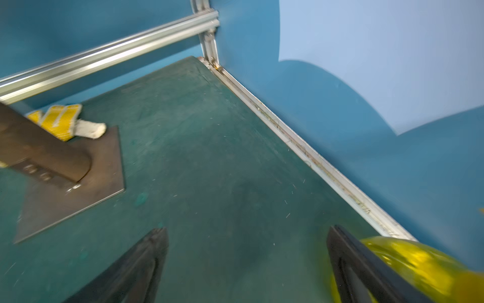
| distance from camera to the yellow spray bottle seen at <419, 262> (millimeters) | 125 |
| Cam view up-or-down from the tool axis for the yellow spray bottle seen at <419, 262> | down |
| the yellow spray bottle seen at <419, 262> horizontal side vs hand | right |
